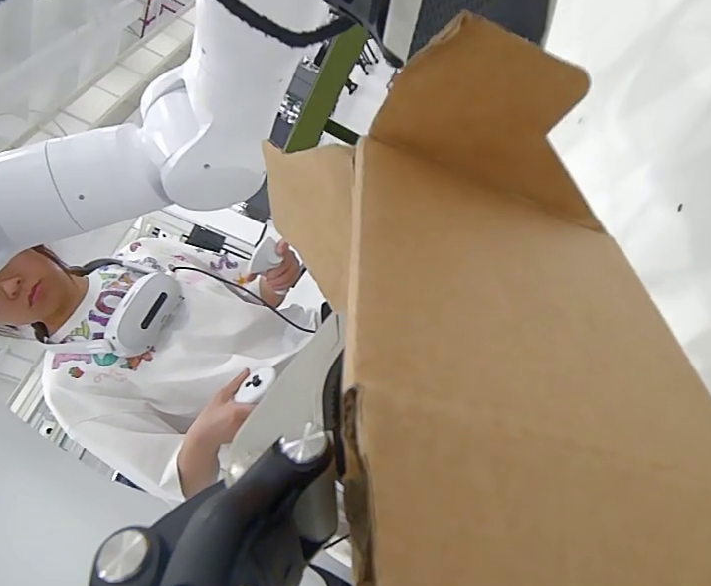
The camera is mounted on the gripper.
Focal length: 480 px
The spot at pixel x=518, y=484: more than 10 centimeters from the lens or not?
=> Nope
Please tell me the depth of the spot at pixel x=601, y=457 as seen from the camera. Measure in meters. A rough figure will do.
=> About 0.07 meters
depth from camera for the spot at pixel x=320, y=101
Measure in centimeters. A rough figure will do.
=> About 95 centimeters
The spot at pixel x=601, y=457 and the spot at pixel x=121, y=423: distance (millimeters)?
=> About 841 millimeters
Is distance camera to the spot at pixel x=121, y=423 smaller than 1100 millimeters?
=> Yep
